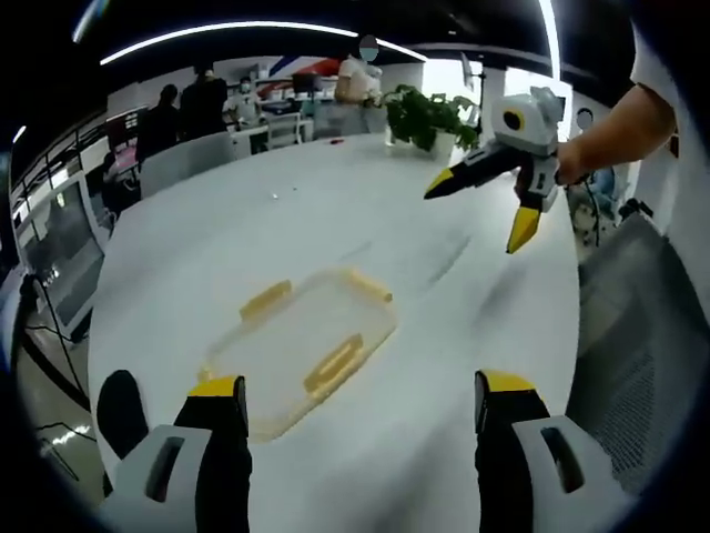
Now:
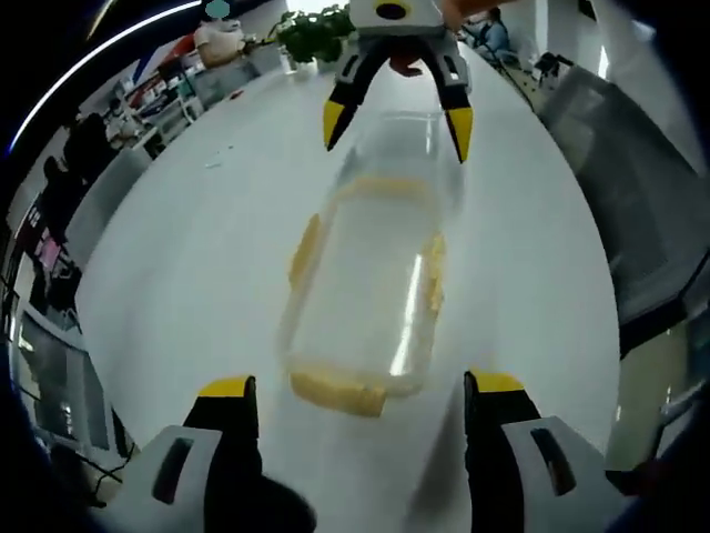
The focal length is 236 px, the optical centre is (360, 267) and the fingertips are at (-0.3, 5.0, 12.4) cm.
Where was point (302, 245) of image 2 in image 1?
[263, 295]
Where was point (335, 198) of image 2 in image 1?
[320, 274]
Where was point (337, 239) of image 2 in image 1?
[298, 305]
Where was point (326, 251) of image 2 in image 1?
[284, 309]
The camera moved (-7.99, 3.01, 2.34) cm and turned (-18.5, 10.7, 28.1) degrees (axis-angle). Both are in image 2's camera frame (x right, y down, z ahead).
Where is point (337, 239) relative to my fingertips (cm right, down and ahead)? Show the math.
Same point in image 1: (298, 305)
Lens distortion: small
Without the rotation = (298, 305) rotated by (18.5, -10.7, -28.1) degrees = (259, 268)
Shift in x = 259 - 337 = -78 px
Pixels from centre = 259 - 360 = -101 px
Depth = (focal length * move right - pixels from centre * move ahead) / shift = (236 * (-7.99) - (-101) * 2.34) / (-78) = (-1885.64 - (-236.34)) / (-78) = -1649.3 / (-78) = 21.1 cm
Right of the camera = (x - centre x) * depth / focal length = (337 - 360) * 21.1 / 236 = -2.1 cm
Down from the camera = (y - centre y) * depth / focal length = (239 - 267) * 21.1 / 236 = -2.5 cm
From the fingertips = (right, down, depth) - fingertips = (-2.1, -2.5, 21.1) - (-0.3, 5.0, 12.4) = (-1.8, -7.5, 8.7) cm
Between the fingers? no
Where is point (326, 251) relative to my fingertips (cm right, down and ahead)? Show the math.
Same point in image 1: (284, 309)
Lens distortion: small
Without the rotation = (284, 309) rotated by (18.5, -10.7, -28.1) degrees = (249, 279)
Shift in x = 249 - 326 = -77 px
Pixels from centre = 249 - 360 = -111 px
Depth = (focal length * move right - pixels from centre * move ahead) / shift = (236 * (-7.99) - (-111) * 2.34) / (-77) = (-1885.64 - (-259.74)) / (-77) = -1625.9 / (-77) = 21.1 cm
Right of the camera = (x - centre x) * depth / focal length = (326 - 360) * 21.1 / 236 = -3.0 cm
Down from the camera = (y - centre y) * depth / focal length = (251 - 267) * 21.1 / 236 = -1.4 cm
From the fingertips = (right, down, depth) - fingertips = (-3.0, -1.4, 21.1) - (-0.3, 5.0, 12.4) = (-2.7, -6.4, 8.7) cm
Between the fingers? no
